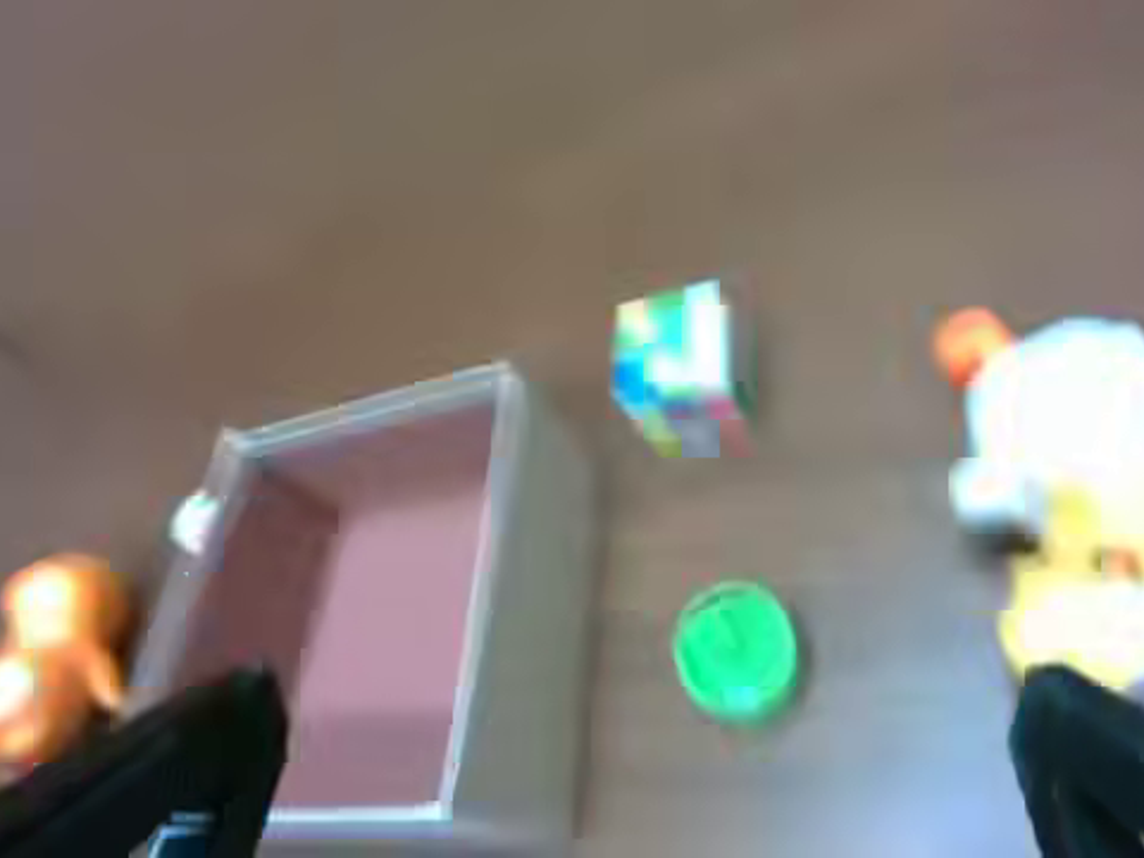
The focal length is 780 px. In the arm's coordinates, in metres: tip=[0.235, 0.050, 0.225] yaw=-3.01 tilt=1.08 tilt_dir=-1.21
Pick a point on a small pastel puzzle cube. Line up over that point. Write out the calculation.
Small pastel puzzle cube: at (678, 346)
Going straight down, the gripper lands: below the picture
Gap right in the picture ≈ -0.062 m
Gap up in the picture ≈ 0.229 m
Picture right, in the arm's axes = (cos(yaw), sin(yaw)) = (cos(-3.01), sin(-3.01)) = (-0.991, -0.131)
Picture up, in the arm's axes = (-sin(yaw), cos(yaw)) = (0.131, -0.991)
Move = gap right · picture right + gap up · picture up = -0.062 · (-0.991, -0.131) + 0.229 · (0.131, -0.991) = (0.091, -0.219) m
New position = tip + move = (0.235, 0.050) + (0.091, -0.219) = (0.326, -0.169) m
Length of the move = √(0.091² + (-0.219)²) = 0.237 m
Lined up already (within 0.02 m)? 0.237 ≥ 0.02, so no
